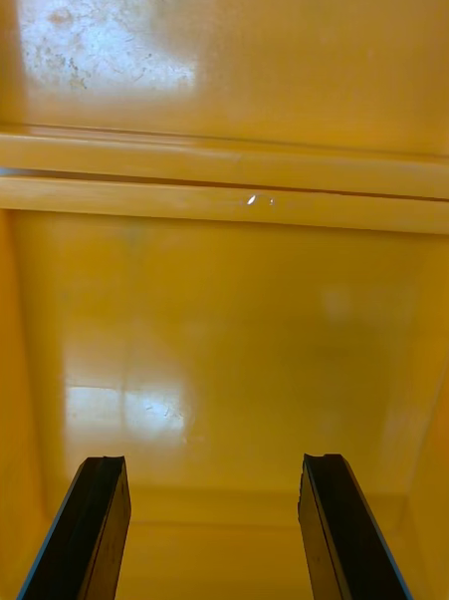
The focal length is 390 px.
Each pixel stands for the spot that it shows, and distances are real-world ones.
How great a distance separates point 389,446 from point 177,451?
0.166 m

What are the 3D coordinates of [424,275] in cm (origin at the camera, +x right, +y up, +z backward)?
(13.2, 1.6, -25.9)

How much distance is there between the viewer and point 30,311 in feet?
0.865

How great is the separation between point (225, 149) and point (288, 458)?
0.244 m

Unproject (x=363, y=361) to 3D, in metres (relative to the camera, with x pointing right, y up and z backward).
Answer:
(0.099, -0.043, -0.282)

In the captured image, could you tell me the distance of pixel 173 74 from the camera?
0.698ft

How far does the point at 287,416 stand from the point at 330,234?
0.458 feet

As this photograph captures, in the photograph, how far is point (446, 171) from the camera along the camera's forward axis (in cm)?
17.2

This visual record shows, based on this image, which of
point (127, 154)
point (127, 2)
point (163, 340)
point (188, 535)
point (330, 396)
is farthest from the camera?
point (188, 535)

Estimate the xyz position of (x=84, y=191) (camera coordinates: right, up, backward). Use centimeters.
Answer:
(-6.4, 4.9, -17.5)

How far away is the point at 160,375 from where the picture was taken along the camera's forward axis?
28.4 centimetres

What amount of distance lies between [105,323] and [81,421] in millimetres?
85

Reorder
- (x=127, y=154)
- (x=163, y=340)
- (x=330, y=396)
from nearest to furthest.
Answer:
(x=127, y=154), (x=163, y=340), (x=330, y=396)

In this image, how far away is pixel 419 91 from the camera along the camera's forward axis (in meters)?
0.219

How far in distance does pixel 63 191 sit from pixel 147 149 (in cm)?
4.4

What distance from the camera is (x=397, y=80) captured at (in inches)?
8.51

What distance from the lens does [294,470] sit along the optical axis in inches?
12.52

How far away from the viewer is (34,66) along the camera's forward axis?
0.210 metres

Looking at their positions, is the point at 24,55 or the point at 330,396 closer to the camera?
the point at 24,55

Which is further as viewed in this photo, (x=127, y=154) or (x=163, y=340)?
(x=163, y=340)

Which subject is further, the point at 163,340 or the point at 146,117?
the point at 163,340

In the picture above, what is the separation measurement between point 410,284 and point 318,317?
0.065 metres

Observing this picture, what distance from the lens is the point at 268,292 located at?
261 millimetres
